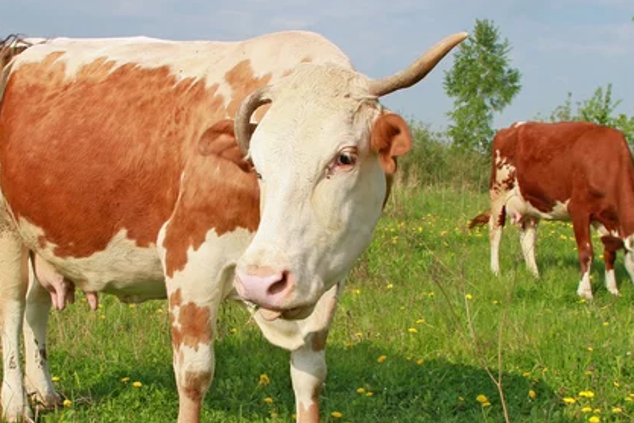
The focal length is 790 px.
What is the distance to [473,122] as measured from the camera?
140 ft

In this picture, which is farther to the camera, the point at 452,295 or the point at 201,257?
the point at 452,295

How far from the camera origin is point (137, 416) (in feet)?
15.1

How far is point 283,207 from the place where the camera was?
3.00 metres

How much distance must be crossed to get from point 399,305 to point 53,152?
388 cm

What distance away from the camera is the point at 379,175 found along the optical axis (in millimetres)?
3444

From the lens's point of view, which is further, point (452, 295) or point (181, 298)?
point (452, 295)

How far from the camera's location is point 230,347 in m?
6.03

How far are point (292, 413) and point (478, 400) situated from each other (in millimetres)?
1180

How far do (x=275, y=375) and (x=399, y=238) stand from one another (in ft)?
17.9

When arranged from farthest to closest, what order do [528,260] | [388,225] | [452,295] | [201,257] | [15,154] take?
1. [388,225]
2. [528,260]
3. [452,295]
4. [15,154]
5. [201,257]

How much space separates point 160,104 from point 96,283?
1102 millimetres

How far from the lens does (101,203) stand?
4.17 m

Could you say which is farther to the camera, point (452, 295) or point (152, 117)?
point (452, 295)

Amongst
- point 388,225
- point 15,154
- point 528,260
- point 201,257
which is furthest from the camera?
point 388,225

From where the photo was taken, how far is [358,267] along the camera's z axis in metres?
8.81

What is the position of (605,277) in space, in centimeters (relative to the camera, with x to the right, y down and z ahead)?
(355, 82, 986)

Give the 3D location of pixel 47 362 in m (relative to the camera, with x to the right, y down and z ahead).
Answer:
(-1.83, 1.03, 5.29)

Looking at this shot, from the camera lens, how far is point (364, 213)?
11.0 feet

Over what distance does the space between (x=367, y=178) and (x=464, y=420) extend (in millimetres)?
2014

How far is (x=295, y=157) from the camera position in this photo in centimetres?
306

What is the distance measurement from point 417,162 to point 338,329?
57.2 feet

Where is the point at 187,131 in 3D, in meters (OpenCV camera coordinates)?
(-0.64, -0.40, 3.91)
